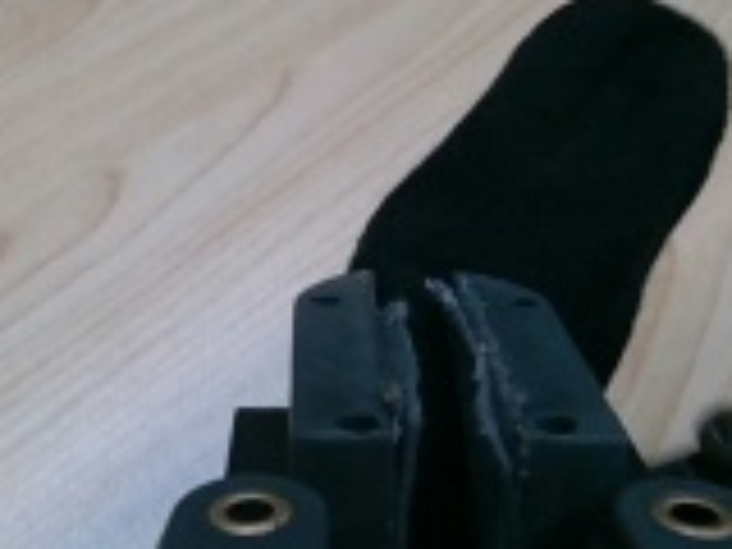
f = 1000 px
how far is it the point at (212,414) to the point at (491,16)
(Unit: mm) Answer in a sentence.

It's about 178 mm.

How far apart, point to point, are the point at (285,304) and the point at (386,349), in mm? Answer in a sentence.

They're about 130 mm apart.

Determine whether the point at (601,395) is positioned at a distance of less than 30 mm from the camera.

No

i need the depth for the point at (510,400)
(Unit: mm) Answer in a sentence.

The point at (510,400) sits about 85 mm away.

